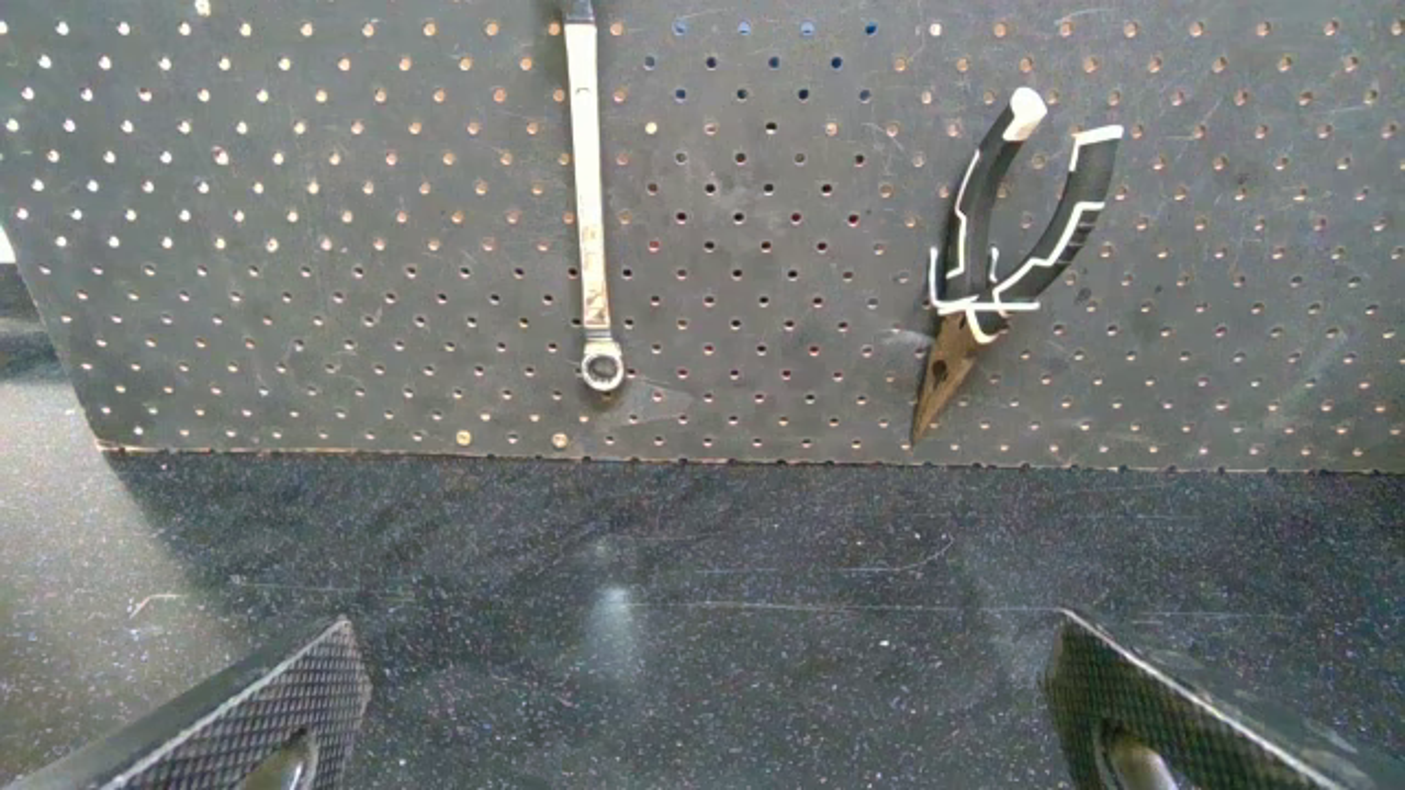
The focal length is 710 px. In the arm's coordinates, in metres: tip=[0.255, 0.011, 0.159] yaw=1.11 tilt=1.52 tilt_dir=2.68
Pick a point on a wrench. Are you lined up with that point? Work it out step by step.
Wrench: at (587, 198)
Spot straight below the gripper: below the image
Offset right in the image: about -0.061 m
Offset up in the image: about 0.247 m
Image right, in the arm's axes = (cos(yaw), sin(yaw)) = (cos(1.11), sin(1.11)) = (0.445, 0.896)
Image up, in the arm's axes = (-sin(yaw), cos(yaw)) = (-0.896, 0.445)
Move = offset right * image right + offset up * image up = -0.061 * (0.445, 0.896) + 0.247 * (-0.896, 0.445) = (-0.248, 0.055) m
Goal = tip + move = (0.255, 0.011) + (-0.248, 0.055) = (0.007, 0.066) m
Distance to move = sqrt((-0.248)^2 + 0.055^2) = 0.254 m
Lined up (within 0.02 m)? 0.254 >= 0.02, so no
